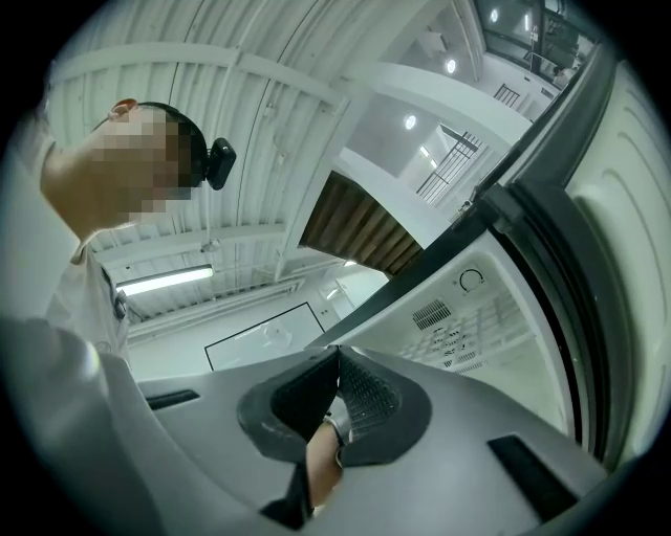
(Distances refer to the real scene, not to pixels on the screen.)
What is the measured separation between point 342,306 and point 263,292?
188.2cm

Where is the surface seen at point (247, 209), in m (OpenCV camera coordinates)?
(-1.047, -0.669, 1.663)

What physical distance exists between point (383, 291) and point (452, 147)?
6.685m

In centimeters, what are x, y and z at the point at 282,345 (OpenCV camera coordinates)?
(-53.8, 78.6, 142.4)

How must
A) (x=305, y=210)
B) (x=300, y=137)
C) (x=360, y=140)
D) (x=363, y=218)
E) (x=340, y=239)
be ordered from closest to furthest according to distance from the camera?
1. (x=300, y=137)
2. (x=305, y=210)
3. (x=363, y=218)
4. (x=340, y=239)
5. (x=360, y=140)

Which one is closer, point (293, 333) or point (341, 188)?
point (293, 333)

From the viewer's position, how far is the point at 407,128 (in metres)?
3.306

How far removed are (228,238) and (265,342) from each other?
1.223 meters

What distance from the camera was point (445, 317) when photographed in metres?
0.299

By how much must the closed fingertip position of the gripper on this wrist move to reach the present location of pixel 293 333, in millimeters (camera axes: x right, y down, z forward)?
(-443, 633, 1413)

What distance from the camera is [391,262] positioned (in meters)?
2.906

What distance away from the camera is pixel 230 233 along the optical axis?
1.628m

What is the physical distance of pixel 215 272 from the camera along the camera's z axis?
193.2 cm

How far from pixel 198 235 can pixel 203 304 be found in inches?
61.48

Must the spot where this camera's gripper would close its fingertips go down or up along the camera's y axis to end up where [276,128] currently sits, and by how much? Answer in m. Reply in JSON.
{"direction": "up", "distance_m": 1.317}

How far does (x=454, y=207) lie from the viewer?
425.9 centimetres

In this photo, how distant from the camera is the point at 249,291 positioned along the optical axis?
2745 mm

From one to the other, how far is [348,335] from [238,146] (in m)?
1.695

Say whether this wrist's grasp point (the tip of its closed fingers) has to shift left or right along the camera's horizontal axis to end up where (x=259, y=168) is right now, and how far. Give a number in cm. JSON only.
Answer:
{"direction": "left", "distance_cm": 77.3}

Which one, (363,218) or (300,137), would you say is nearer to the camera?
(300,137)

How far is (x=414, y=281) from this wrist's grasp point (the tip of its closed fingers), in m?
0.099

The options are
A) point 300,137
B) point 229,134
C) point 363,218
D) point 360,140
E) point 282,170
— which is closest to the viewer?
point 229,134

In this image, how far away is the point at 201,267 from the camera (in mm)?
1479

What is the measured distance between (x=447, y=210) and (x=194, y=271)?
20.768 feet

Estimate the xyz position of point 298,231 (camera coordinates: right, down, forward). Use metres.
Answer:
(-0.533, -0.480, 2.118)

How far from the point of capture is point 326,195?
1.924 meters

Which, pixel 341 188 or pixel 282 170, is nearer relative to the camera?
pixel 282 170
